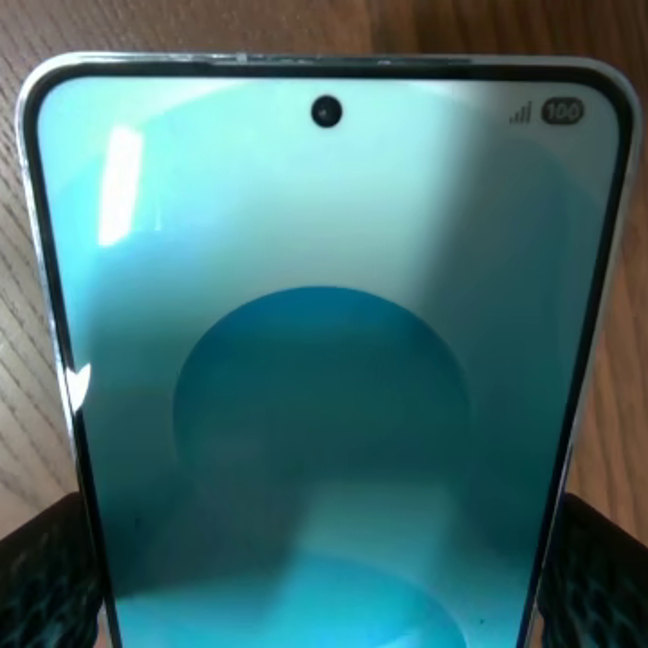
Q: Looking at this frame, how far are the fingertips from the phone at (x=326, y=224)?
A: 5.3 centimetres
